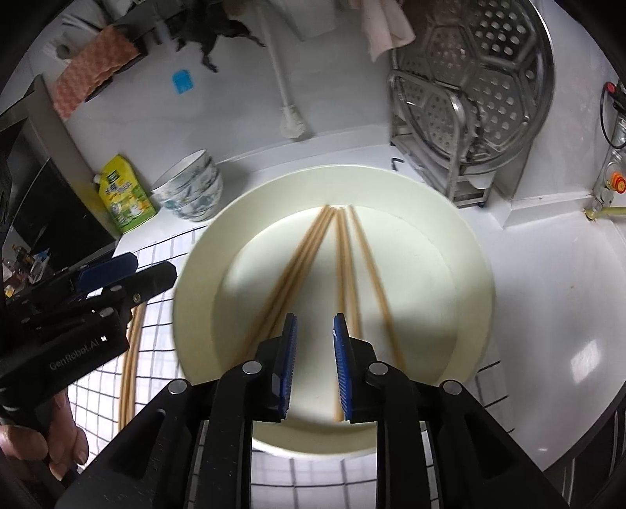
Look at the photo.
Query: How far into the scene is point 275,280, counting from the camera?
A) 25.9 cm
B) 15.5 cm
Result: A)
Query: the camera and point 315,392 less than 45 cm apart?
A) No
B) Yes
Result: B)
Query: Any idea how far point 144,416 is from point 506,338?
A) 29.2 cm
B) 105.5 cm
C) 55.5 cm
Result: A)
